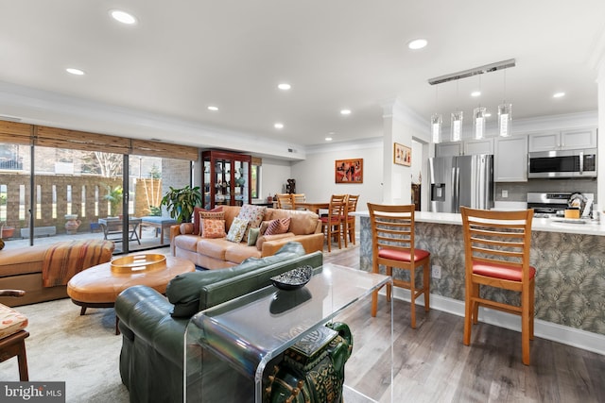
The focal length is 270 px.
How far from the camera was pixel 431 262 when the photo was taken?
2.77 meters

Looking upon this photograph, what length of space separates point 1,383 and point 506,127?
424 centimetres

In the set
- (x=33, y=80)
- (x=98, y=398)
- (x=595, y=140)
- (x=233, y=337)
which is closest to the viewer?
(x=233, y=337)

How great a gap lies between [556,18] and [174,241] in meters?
5.12

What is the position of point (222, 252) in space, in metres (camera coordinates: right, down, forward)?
(-1.06, 0.68, 3.58)

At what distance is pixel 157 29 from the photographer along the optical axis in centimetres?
215

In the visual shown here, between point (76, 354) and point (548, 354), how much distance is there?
3.42 m

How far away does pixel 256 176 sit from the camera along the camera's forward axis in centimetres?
751

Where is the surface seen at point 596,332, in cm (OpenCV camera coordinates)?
(219, 98, 200)

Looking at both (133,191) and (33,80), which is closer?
(33,80)

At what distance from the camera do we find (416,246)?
2895mm

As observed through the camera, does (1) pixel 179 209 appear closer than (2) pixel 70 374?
No

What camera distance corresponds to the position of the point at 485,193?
4.65 m

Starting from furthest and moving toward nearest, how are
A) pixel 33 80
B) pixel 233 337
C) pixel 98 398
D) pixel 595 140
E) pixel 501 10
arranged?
pixel 595 140
pixel 33 80
pixel 501 10
pixel 98 398
pixel 233 337

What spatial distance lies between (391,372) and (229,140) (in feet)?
17.4

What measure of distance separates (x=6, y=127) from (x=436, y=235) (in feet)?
18.3

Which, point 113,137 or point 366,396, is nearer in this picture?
point 366,396

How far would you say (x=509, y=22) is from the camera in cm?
201

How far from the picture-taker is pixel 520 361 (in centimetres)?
187

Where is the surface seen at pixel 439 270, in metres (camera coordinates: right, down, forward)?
(1.38, 0.70, 2.72)

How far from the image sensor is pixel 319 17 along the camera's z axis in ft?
6.49

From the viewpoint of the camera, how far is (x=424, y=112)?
4.33 meters

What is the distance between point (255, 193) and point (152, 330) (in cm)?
635
